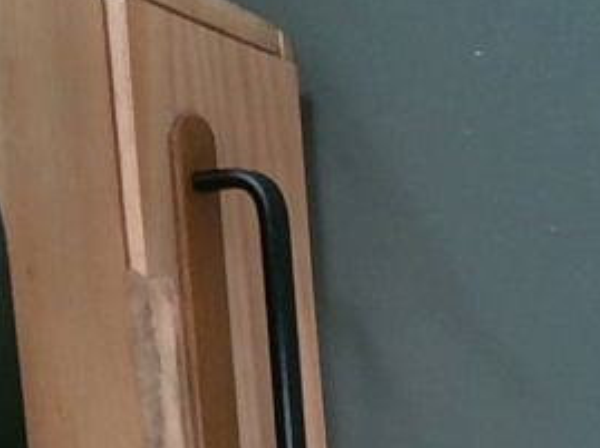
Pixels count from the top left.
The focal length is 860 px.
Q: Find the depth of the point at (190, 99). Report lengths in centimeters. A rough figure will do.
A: ~32 cm
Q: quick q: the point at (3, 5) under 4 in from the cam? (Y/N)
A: N
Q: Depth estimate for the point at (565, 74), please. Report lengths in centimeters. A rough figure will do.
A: ~39 cm
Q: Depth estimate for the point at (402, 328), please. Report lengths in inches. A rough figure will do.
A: ~16 in
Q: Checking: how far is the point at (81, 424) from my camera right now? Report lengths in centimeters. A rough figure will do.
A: ~23 cm
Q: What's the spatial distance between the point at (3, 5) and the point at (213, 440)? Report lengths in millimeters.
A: ~165 mm
